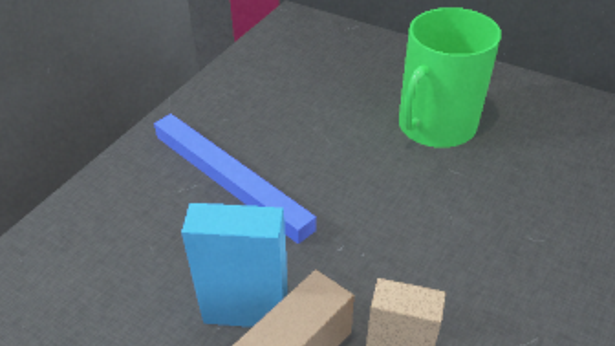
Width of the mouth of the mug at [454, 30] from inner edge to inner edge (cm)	9.1
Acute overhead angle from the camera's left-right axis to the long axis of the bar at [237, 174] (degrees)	45
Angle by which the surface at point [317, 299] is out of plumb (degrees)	90
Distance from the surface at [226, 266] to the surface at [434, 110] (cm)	33.0
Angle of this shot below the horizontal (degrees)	43
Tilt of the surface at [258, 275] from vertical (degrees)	0
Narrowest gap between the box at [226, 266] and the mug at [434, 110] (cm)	24.6
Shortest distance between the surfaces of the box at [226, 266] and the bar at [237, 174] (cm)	7.3
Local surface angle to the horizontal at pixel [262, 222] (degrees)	0
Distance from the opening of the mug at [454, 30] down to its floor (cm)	12.0
